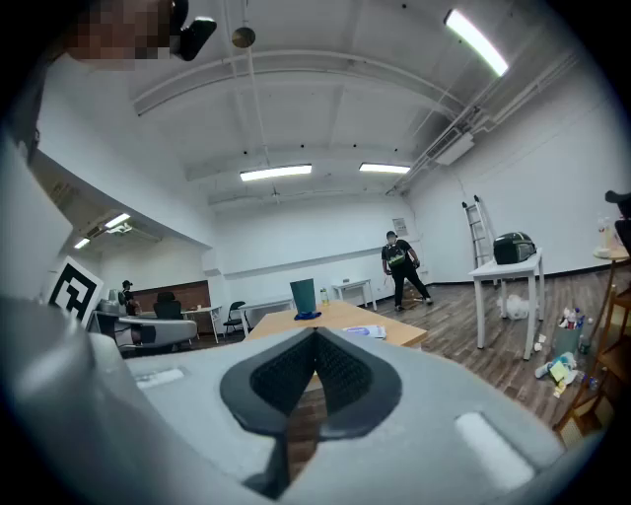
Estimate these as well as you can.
Is the camera more than 4 meters away from the surface at <236, 178>?
=> Nope
I want to know how far the surface at <198, 231> is from the camera. Measure in m.
=> 2.57 meters
Is the surface at <440, 147> nearer to the point the photo was taken from than the surface at <384, 212>?
=> Yep
Find the distance between the surface at <404, 317> and the camera. Measure in m.
=> 2.26 meters
